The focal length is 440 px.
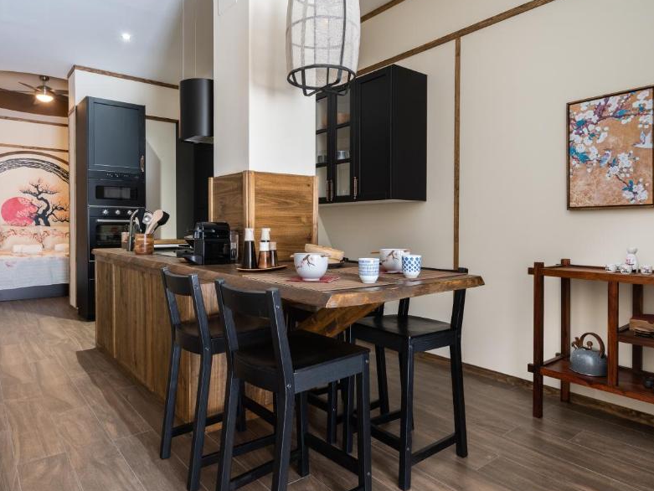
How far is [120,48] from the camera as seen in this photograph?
183 inches

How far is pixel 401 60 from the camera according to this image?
372 cm

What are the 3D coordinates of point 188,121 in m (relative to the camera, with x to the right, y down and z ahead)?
(-1.01, -0.90, 3.15)

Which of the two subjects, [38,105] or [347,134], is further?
[38,105]

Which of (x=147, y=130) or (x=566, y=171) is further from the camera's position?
(x=147, y=130)

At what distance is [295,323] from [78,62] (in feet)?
15.2

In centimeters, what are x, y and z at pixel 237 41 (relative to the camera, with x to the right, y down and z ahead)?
(-55, -124, 263)

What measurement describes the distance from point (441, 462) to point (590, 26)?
2555mm

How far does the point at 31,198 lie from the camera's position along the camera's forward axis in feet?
25.3

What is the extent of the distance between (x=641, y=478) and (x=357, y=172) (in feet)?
8.08

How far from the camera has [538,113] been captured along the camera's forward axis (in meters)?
2.83

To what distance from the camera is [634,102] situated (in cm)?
240

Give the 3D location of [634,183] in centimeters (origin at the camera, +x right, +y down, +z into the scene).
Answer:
(167, -34, 241)

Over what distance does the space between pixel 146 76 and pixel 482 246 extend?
4779mm

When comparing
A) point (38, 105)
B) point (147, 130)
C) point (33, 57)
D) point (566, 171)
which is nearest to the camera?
point (566, 171)

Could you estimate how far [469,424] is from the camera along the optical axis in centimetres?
243

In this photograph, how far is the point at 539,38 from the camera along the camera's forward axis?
2.81m

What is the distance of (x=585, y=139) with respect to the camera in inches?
102

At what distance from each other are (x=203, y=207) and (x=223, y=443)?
16.2 feet

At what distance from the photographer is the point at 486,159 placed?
3133 mm

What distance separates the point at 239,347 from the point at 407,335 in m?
0.68

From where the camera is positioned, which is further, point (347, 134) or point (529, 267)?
point (347, 134)

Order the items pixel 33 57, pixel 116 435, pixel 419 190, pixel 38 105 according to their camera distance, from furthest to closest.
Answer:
pixel 38 105 > pixel 33 57 > pixel 419 190 > pixel 116 435
